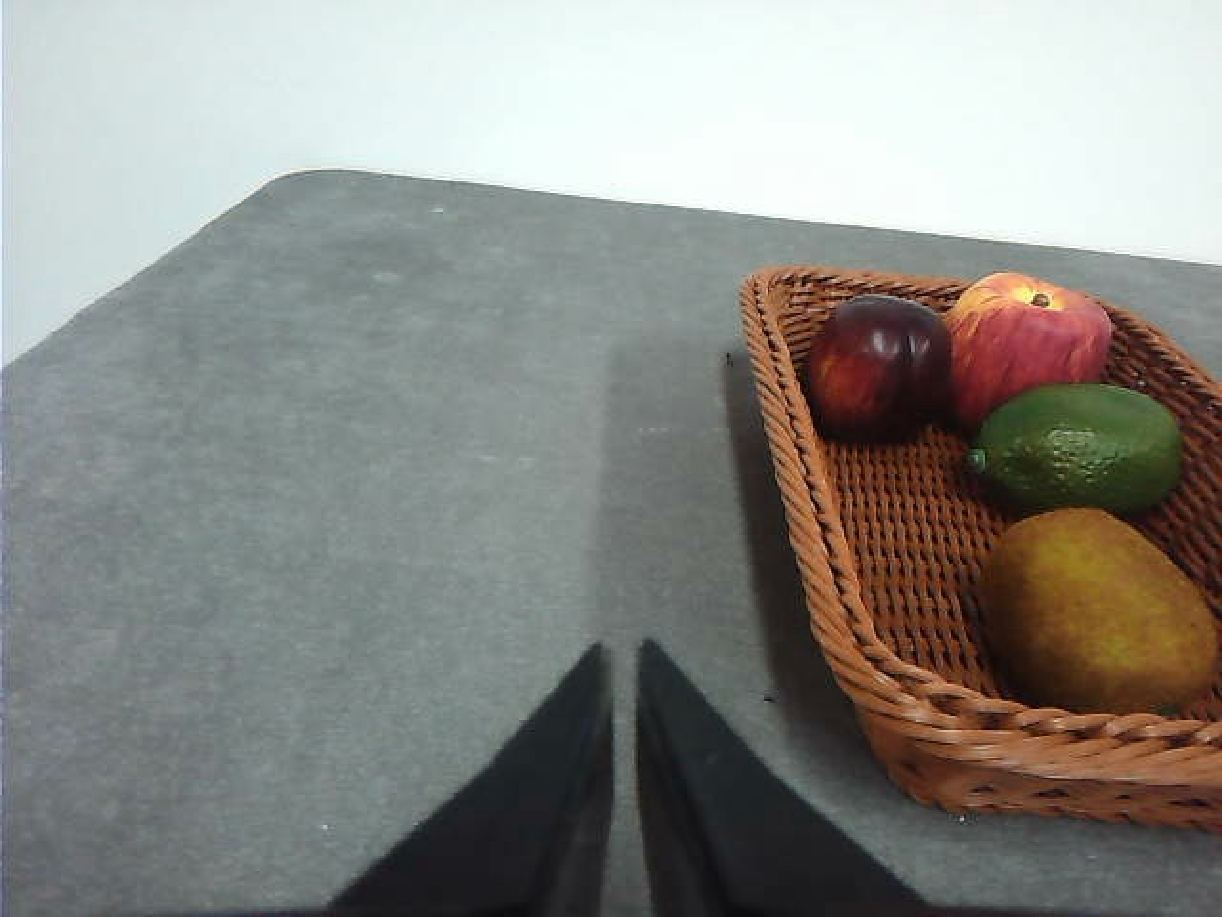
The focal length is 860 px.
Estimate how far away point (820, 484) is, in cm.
26.5
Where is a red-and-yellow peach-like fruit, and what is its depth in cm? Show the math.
Location: (1030, 342)
Opposite edges: (949, 364), (1100, 306)
Span in pixels = √((1100 − 949)² + (364 − 306)²) = 162 px
Actual span ≈ 6.7 cm
Depth = focal length × actual span / span in pixels = 860 × 6.7 / 162 = 35.6 cm
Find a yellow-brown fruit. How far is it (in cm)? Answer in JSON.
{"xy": [1098, 608], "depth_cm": 24.3}
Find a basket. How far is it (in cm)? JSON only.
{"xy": [860, 633], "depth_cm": 21.0}
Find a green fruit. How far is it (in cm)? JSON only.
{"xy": [1079, 449], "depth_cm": 32.2}
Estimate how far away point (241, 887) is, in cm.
20.4
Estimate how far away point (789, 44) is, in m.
0.635
